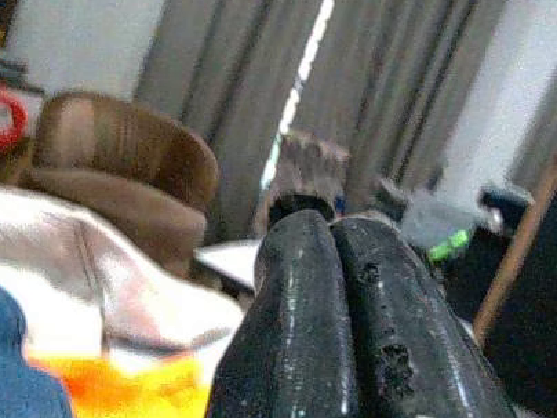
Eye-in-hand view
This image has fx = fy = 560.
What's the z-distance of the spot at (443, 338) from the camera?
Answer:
approx. 0.063 meters
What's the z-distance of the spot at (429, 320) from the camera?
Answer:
approx. 0.065 meters
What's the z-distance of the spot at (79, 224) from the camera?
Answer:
approx. 0.439 meters
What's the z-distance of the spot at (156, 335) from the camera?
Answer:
approx. 0.486 meters
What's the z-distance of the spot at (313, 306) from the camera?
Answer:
approx. 0.065 meters
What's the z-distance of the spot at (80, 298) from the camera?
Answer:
approx. 0.442 meters
